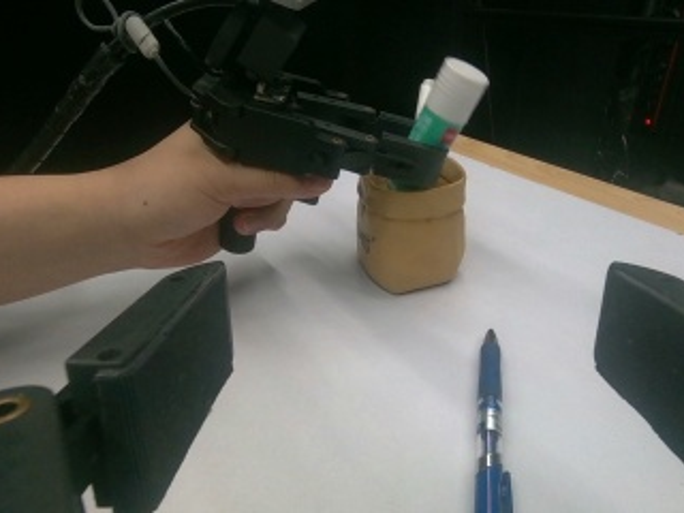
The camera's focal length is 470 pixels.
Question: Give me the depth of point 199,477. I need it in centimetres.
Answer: 20.9

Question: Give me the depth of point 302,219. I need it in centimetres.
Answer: 42.3

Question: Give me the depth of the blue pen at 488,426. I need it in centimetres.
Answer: 21.1

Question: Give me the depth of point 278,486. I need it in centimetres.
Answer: 20.3

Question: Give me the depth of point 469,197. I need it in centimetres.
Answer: 44.2

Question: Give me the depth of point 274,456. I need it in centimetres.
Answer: 21.7

